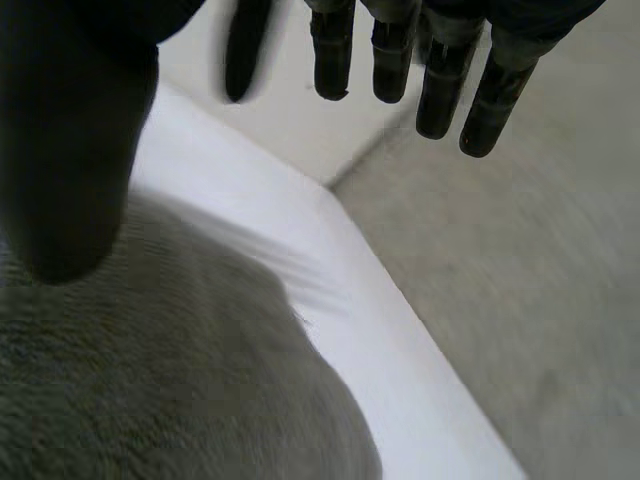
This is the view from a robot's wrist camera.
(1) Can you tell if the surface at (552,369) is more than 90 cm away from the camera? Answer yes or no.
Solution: No.
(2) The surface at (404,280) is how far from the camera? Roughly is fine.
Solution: 77 cm.
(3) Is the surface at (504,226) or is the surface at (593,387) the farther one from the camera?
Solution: The surface at (504,226).
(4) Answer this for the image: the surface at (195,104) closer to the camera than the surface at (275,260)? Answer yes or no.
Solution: No.
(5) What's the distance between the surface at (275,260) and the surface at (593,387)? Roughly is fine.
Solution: 47 cm.
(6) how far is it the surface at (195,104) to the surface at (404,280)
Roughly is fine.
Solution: 51 cm.
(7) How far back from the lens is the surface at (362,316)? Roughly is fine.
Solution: 54 cm.
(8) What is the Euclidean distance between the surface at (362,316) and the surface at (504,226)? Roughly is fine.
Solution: 33 cm.
